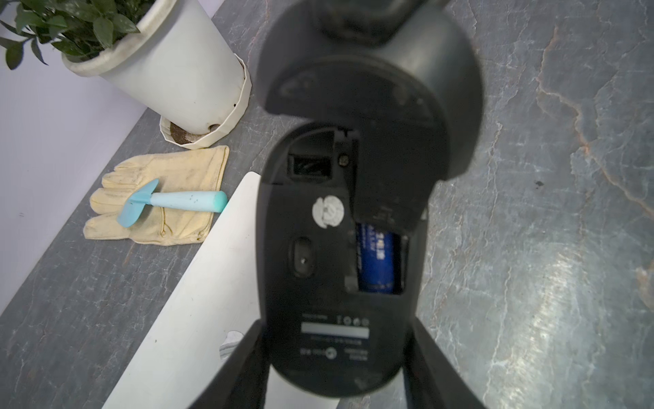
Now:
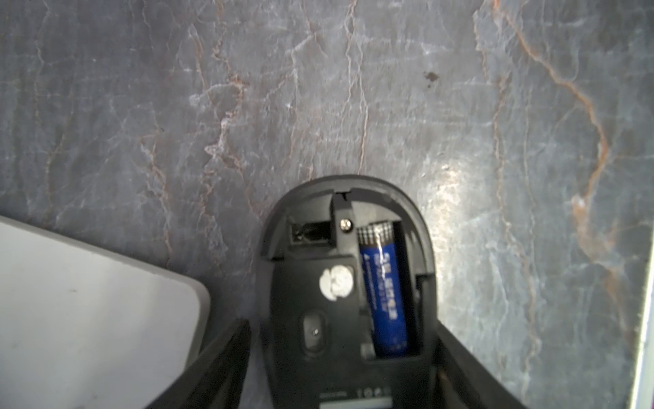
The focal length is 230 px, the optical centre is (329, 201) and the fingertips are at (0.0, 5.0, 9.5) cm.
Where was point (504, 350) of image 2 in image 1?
[576, 345]
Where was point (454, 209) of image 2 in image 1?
[547, 256]
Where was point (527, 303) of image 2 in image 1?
[596, 322]
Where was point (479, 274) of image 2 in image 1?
[561, 295]
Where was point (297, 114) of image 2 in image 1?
[456, 189]
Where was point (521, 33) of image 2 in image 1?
[604, 168]
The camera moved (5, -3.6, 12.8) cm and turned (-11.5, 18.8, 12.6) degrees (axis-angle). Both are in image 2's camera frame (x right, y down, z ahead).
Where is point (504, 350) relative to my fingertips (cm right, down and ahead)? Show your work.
Same point in image 1: (576, 345)
Lens distortion: small
Corrected for the turn = (576, 345) rotated by (11.5, -18.8, -12.6) degrees = (456, 230)
Shift in y = 230 - 350 = -120 px
Pixels from centre = 230 - 201 = 29 px
Depth = (focal length × move down - pixels from centre × move ahead) / shift = (230 × (-3.6) - 29 × 12.8) / (-120) = (-828 - 371.2) / (-120) = -1199.2 / (-120) = 10.0 cm
Right of the camera ≈ 7.6 cm
Down from the camera ≈ 6.1 cm
Offset = (right, down, depth) - fingertips = (7.6, 6.1, 10.0) - (0.0, 5.0, 9.5) = (7.6, 1.1, 0.5) cm
Between the fingers? no
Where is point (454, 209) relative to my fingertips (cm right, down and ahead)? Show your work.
Same point in image 1: (547, 256)
Lens distortion: small, but non-square pixels can throw off triangulation
Depth by eye ≈ 10.2 cm
Right of the camera = (x - centre x) × depth / focal length = (454 - 329) × 10.2 / 230 = 5.5 cm
Down from the camera = (y - centre y) × depth / focal length = (209 - 201) × 10.2 / 230 = 0.4 cm
Offset = (right, down, depth) - fingertips = (5.5, 0.4, 10.2) - (0.0, 5.0, 9.5) = (5.5, -4.6, 0.7) cm
Between the fingers? no
